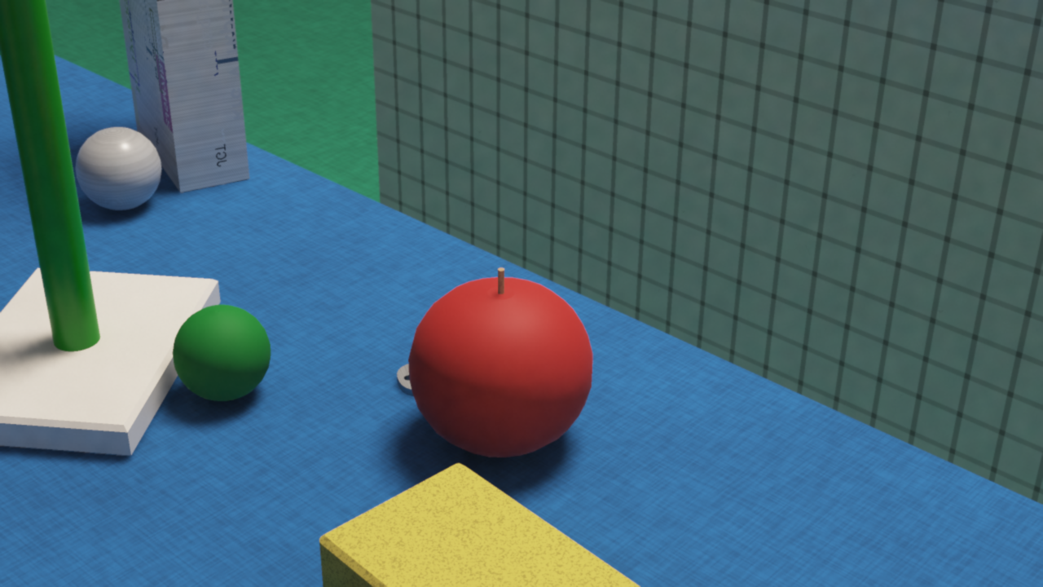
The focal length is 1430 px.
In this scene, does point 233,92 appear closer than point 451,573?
No

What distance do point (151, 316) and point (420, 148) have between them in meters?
0.605

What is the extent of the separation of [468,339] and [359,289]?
0.161 meters

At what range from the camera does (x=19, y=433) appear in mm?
559

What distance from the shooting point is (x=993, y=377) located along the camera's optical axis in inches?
35.54

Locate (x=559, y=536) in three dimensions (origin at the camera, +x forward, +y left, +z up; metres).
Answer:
(0.469, -0.012, -0.080)

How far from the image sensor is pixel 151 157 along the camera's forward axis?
73.0 centimetres

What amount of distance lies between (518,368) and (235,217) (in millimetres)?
270

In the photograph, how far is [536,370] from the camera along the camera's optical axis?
0.526 meters

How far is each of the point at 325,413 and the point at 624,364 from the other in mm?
132

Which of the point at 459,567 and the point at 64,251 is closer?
the point at 459,567

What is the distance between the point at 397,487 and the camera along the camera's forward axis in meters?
0.545

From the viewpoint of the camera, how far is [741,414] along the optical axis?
0.590m

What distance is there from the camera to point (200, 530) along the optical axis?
52.3 centimetres

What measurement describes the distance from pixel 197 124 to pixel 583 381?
0.309 m

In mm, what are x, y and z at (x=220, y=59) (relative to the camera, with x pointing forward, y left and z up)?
(738, 156, 121)

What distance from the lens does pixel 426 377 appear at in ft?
1.759

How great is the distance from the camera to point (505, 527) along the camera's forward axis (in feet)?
1.550

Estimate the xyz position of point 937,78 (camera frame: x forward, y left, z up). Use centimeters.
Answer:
(85.3, -24.9, 12.8)

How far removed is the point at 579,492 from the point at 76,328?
0.222 metres

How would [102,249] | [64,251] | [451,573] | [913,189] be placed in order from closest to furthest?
[451,573] → [64,251] → [102,249] → [913,189]

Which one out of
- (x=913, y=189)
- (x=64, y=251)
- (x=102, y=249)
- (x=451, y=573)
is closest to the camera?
(x=451, y=573)

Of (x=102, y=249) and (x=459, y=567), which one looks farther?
(x=102, y=249)
